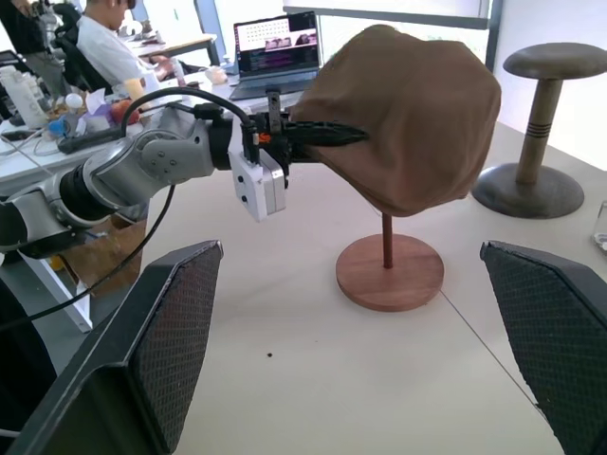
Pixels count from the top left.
### How far from the camera would you say the darker domed stand @ column 539, row 125 is, in m? Round it. Answer in JSON.
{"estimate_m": 0.55}

### How far from the camera would you say the laptop @ column 278, row 43 is, in m? Round it. Answer in JSON.
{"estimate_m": 1.43}

### How far from the camera would you say the point at column 585, row 429 is, in m? Round it. Answer in JSON.
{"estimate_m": 0.07}

### How far from the camera would you say the point at column 588, row 435 is, in m? Round it. Answer in JSON.
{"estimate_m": 0.07}

### How far from the camera would you say the brown cap @ column 407, row 124 is, in m? Round it. Answer in JSON.
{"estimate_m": 0.34}

